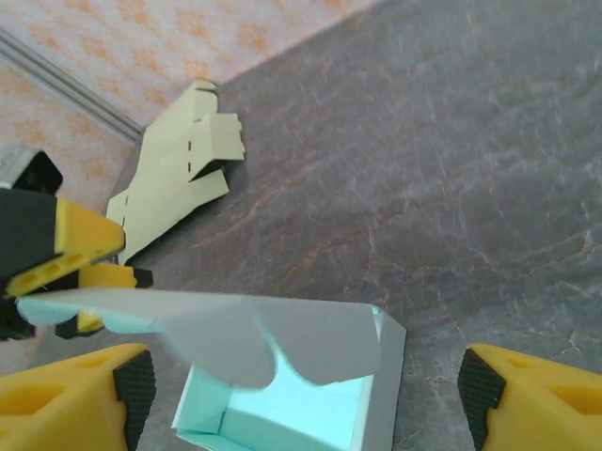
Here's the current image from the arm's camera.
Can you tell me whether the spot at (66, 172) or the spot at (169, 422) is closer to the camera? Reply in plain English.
The closer one is the spot at (169, 422).
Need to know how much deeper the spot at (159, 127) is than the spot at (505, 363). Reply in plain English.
Just about 22.8 in.
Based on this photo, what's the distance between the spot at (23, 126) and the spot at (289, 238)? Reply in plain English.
Around 25.3 in, point to point.
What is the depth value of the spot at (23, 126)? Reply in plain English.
Its depth is about 26.9 in.
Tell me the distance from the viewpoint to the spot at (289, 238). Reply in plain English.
I'd estimate 13.8 in.
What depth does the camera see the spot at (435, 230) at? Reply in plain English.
I'd say 10.2 in.
